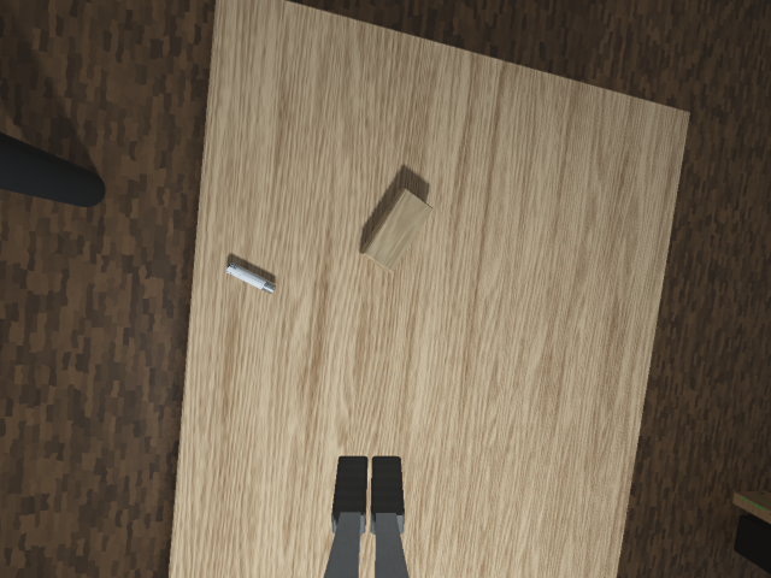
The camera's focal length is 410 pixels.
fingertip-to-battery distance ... 11.4 inches
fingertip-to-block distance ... 11.6 inches
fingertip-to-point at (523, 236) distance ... 15.3 inches
